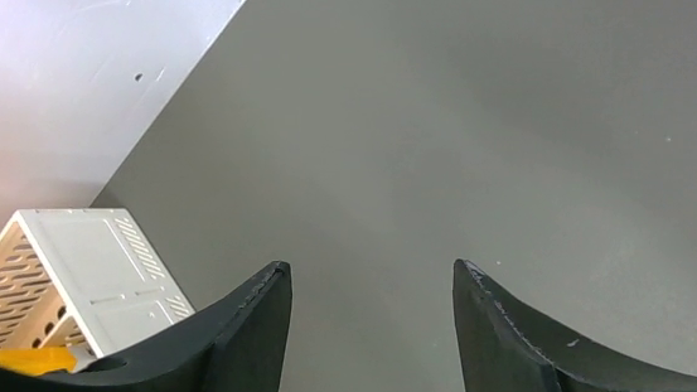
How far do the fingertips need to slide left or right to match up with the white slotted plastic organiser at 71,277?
19.4 centimetres to the left
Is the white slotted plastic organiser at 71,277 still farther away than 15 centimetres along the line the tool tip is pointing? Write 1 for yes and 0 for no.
0
